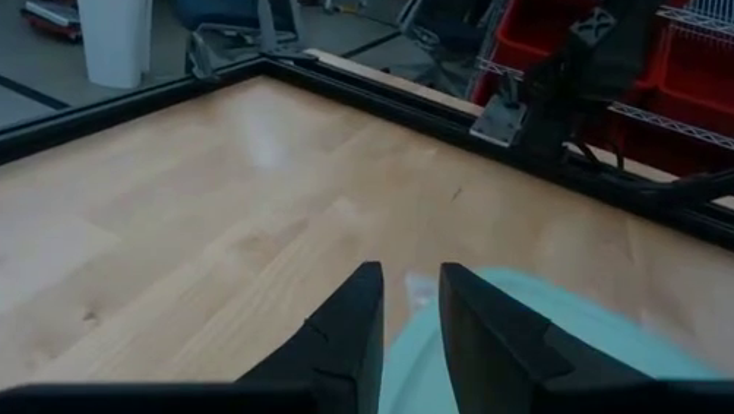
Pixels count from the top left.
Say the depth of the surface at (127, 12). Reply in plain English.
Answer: 2.12 m or so.
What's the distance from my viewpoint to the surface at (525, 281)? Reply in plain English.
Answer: It's roughly 0.37 m from the lens.
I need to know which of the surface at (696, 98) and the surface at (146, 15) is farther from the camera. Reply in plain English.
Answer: That's the surface at (146, 15).
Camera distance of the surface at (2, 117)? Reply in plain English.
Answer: That's 1.82 m.
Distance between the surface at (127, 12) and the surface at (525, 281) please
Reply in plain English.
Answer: Just about 2.32 m.
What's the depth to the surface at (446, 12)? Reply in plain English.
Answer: Around 3.16 m.
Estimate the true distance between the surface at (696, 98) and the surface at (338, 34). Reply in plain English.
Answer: Just about 2.72 m.
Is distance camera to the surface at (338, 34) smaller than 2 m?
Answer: no
